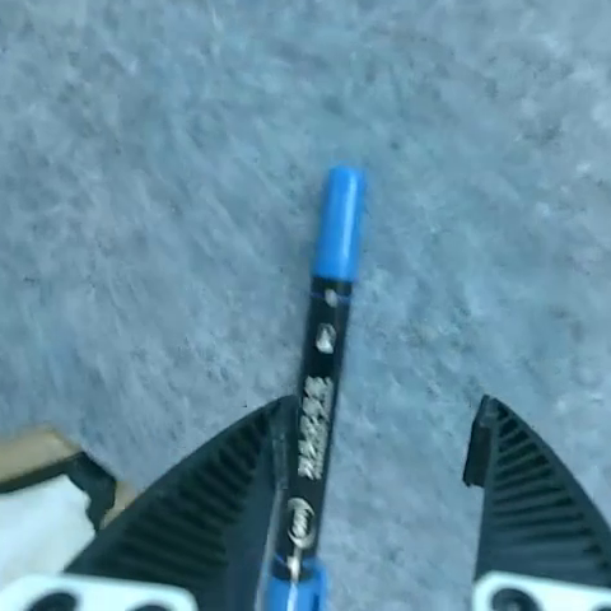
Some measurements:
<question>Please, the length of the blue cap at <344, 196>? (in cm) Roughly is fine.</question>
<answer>3 cm</answer>
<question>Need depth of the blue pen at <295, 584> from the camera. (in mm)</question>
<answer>139 mm</answer>
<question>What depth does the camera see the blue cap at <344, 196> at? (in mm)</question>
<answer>136 mm</answer>
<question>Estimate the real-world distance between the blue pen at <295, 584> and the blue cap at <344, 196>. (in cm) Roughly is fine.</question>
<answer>9 cm</answer>
